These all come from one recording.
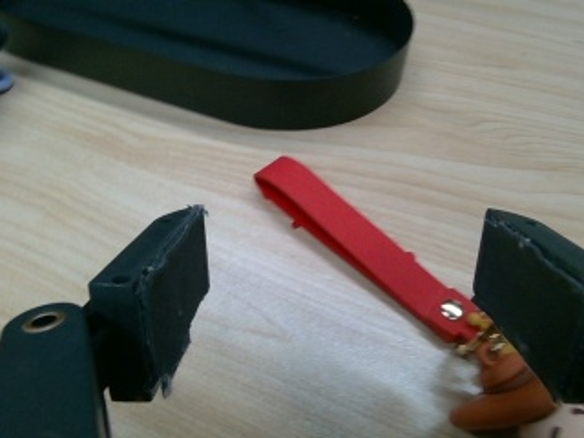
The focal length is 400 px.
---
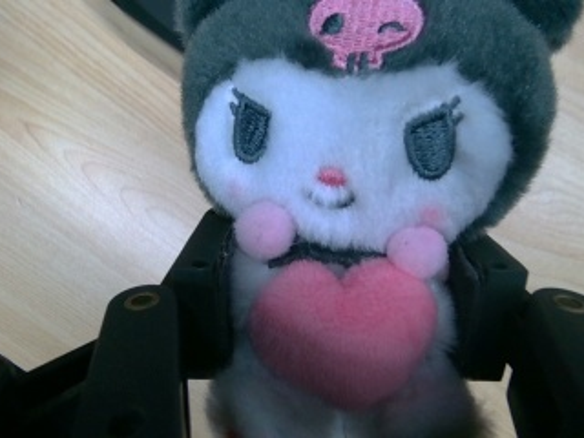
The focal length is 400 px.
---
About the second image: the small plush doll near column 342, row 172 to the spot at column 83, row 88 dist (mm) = 245
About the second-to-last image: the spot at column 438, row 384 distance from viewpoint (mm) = 125
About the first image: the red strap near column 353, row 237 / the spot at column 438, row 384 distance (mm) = 59
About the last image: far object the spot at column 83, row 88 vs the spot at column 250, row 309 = spot at column 83, row 88
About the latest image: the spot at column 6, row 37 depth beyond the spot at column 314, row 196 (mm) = 182
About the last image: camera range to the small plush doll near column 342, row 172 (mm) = 73
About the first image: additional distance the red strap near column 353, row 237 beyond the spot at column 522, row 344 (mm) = 73
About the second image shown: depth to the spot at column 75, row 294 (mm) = 262
